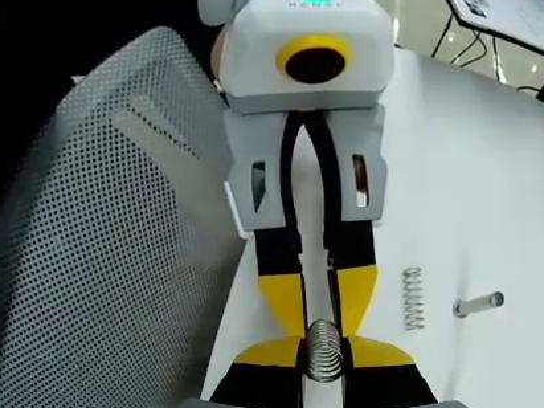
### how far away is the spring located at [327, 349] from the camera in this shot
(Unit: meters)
0.102 m

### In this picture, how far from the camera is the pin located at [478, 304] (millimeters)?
152 mm

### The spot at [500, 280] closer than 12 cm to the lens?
no

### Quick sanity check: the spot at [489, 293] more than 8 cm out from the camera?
yes

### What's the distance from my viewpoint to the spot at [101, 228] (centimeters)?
15.9 cm

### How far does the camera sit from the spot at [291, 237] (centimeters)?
13.2 cm

